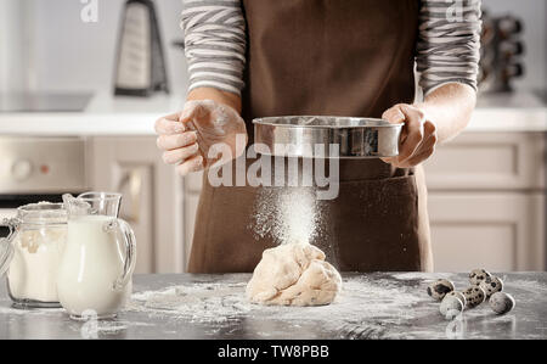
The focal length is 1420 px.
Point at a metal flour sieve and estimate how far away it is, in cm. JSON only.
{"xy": [326, 136], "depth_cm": 204.6}
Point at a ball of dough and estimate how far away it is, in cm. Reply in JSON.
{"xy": [293, 278], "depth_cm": 202.7}
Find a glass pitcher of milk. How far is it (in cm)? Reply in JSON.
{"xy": [96, 257], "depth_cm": 194.5}
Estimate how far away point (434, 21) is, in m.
2.470
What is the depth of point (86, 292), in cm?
192.0
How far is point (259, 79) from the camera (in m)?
2.518
